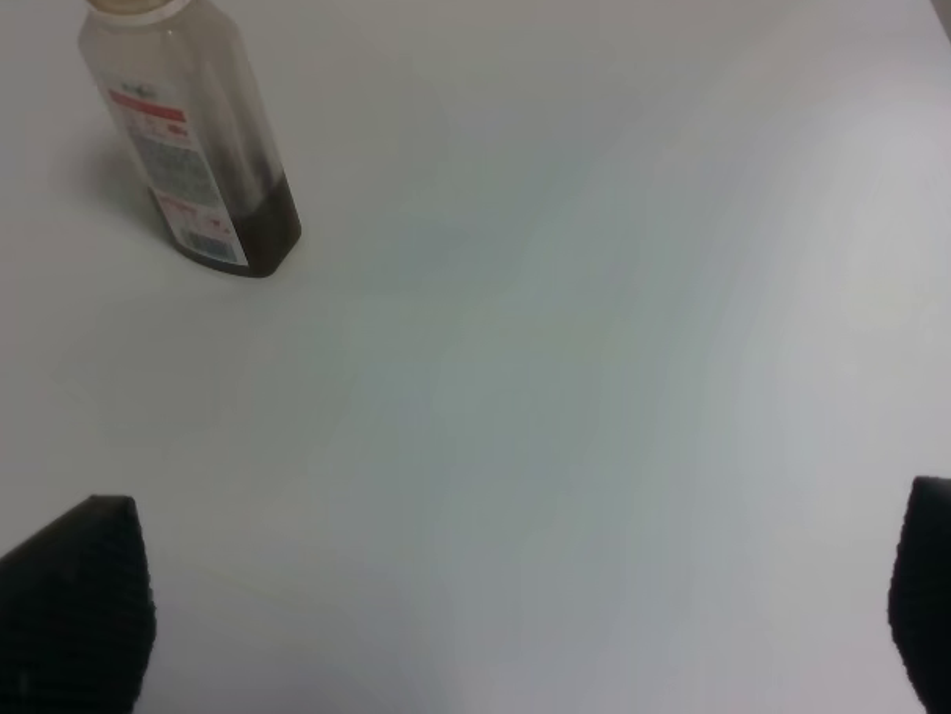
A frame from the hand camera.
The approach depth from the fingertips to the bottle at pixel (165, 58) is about 10.1 inches.
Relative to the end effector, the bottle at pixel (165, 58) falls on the left.
